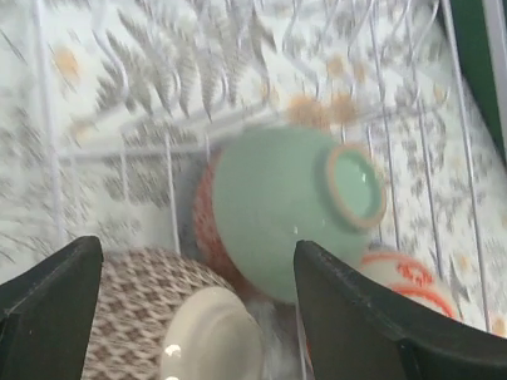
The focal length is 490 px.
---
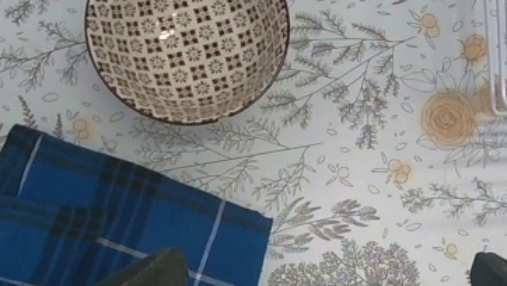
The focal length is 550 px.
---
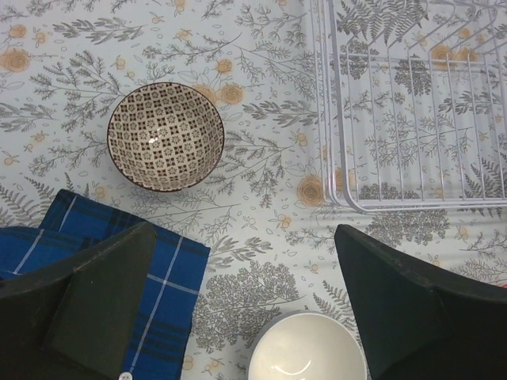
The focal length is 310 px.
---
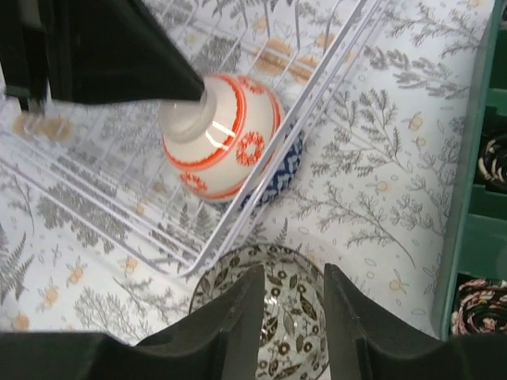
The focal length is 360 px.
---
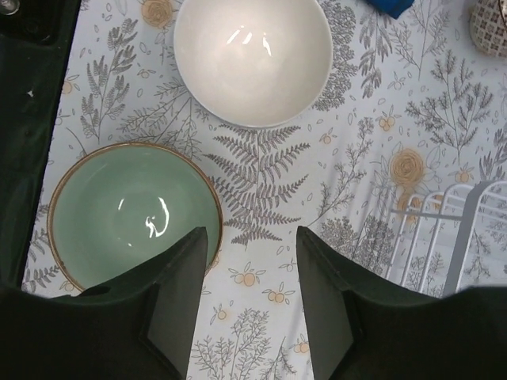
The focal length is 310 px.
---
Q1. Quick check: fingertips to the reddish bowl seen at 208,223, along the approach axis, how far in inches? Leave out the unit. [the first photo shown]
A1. 3.8

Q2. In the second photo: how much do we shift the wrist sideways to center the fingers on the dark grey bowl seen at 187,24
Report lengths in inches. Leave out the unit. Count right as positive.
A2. -3.8

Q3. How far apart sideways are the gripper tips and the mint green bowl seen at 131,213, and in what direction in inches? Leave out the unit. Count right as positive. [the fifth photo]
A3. -4.1

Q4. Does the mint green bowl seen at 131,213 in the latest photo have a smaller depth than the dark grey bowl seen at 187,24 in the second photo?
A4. Yes.

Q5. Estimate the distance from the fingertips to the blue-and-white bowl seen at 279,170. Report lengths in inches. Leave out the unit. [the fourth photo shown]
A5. 6.4

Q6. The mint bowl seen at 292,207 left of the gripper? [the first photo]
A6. No.

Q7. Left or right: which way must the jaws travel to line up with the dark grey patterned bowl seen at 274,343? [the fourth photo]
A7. left

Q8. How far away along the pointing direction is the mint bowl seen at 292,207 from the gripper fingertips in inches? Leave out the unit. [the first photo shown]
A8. 3.5

